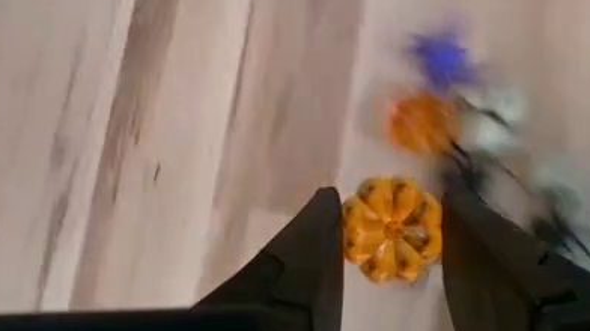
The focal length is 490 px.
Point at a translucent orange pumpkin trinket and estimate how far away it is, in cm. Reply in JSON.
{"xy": [393, 214], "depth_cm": 10.5}
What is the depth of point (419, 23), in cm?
18.9
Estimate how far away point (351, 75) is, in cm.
18.6
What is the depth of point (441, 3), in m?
0.191
